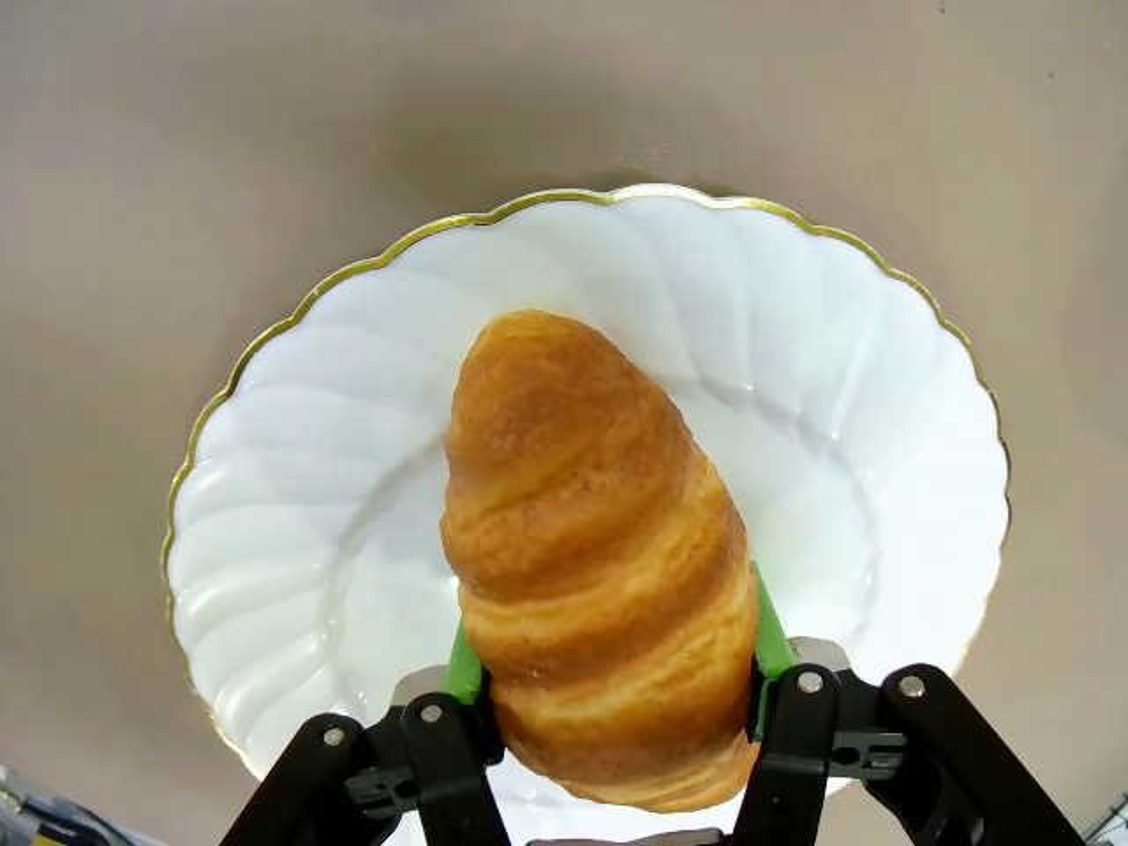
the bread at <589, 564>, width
5.7 cm, roughly.
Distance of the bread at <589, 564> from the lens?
Maybe 10.5 cm.
